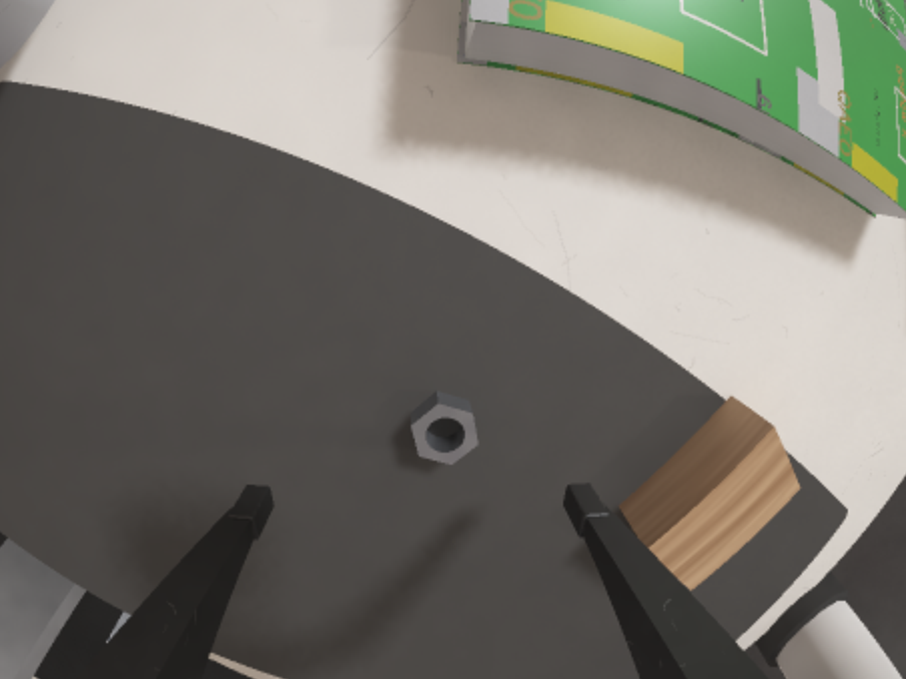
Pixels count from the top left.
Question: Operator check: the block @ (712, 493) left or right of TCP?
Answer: right

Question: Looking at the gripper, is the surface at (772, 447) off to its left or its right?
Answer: right

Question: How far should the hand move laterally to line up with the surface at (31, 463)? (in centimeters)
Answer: 19.2 left

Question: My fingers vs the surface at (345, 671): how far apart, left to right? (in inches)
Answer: 1.7 left

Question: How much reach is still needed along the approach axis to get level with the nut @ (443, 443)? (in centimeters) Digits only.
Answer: 3.1

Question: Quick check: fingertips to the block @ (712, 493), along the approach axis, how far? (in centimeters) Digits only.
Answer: 1.0

